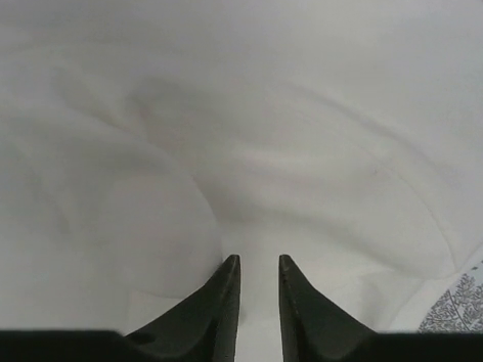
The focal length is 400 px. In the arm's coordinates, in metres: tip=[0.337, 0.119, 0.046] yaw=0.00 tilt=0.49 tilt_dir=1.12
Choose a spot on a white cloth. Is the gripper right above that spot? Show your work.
White cloth: at (362, 128)
Spot straight below the gripper: (243, 228)
Offset right in the picture ~ 0.050 m
Offset up in the picture ~ 0.042 m
Picture right, in the arm's axes = (cos(yaw), sin(yaw)) = (cos(0.00), sin(0.00)) = (1.000, 0.000)
Picture up, in the arm's axes = (-sin(yaw), cos(yaw)) = (0.000, 1.000)
Move = offset right * picture right + offset up * picture up = 0.050 * (1.000, 0.000) + 0.042 * (0.000, 1.000) = (0.050, 0.042) m
Goal = tip + move = (0.337, 0.119) + (0.050, 0.042) = (0.387, 0.161) m
Length of the move = sqrt(0.050**2 + 0.042**2) = 0.065 m
Lined up (within 0.02 m)? 0.065 >= 0.02, so no
